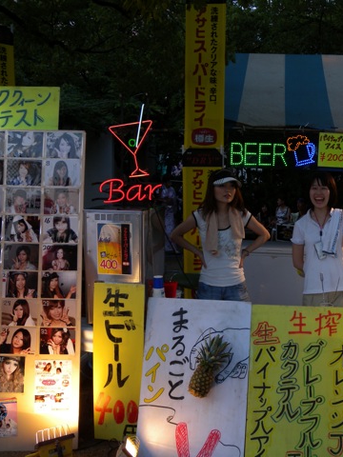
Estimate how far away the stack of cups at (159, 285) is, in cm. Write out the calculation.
Endpoints: (158, 275), (158, 297)
Actual span ≈ 15.0 cm
Apparent span = 297 - 275 = 22 px
Focal length ≈ 580 px
Distance from the camera = focal length × actual span / apparent span = 580 × 15.0 / 22 = 395.5 cm
